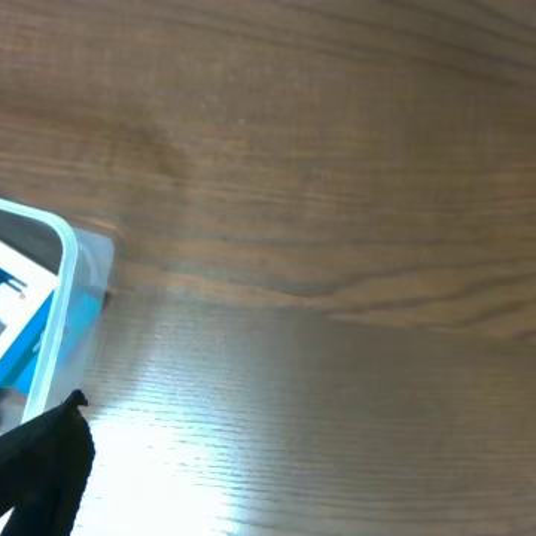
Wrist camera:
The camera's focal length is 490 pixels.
**The blue-and-white precision screwdriver box at (45,262): still ahead of the fingertips after they advance 51 cm in the direction they face? Answer yes or no.**
No.

**Please say if the blue-and-white precision screwdriver box at (45,262) is on the left or right of the tool.**
Left.

